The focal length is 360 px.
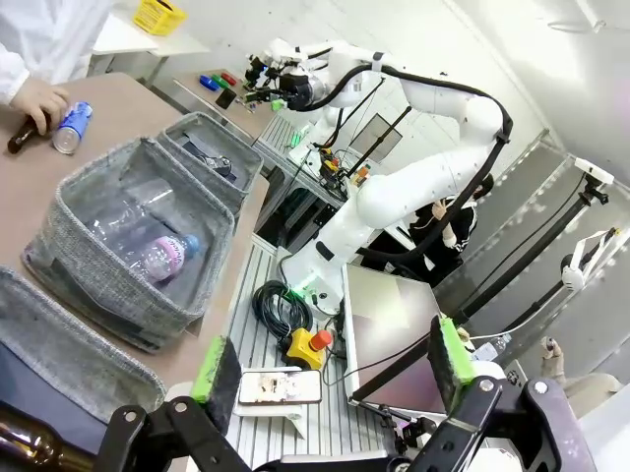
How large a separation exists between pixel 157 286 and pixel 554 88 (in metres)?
3.067

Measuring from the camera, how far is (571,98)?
6.888 feet

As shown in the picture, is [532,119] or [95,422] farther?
[532,119]

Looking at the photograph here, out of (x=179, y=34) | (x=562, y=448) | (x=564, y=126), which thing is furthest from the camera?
(x=564, y=126)

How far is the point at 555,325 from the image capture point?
233.7 centimetres

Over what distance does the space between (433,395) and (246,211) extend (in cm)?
64.9

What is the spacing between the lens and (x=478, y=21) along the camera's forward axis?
2.413 meters

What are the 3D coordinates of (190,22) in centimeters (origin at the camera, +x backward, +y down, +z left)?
(-262.9, -196.0, 112.7)

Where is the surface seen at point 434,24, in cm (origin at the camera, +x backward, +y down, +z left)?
(-258.3, -189.0, -102.5)

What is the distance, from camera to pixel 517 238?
2.819 metres

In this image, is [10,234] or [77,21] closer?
[10,234]

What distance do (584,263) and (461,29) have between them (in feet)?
8.010

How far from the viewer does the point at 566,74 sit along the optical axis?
1897 millimetres

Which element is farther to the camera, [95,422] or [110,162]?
[110,162]

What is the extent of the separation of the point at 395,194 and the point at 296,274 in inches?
13.36

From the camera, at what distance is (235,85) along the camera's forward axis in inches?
93.78

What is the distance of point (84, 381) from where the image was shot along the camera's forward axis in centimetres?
29.1

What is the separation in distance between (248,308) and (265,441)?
32.3 centimetres

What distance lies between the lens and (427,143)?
3.136 meters

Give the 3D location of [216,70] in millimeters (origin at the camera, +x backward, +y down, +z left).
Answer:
(-2334, -1251, 735)

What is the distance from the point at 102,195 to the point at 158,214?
11.5 cm

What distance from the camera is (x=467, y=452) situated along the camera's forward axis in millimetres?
66

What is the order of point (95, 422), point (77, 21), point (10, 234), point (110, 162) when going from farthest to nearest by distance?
point (77, 21), point (110, 162), point (10, 234), point (95, 422)
